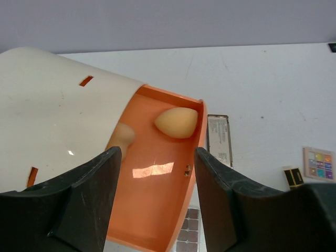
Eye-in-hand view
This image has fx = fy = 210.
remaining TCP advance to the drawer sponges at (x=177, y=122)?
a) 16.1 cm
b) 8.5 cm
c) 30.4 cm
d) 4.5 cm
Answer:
b
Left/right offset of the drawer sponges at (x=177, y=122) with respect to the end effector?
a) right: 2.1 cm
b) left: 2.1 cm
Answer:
a
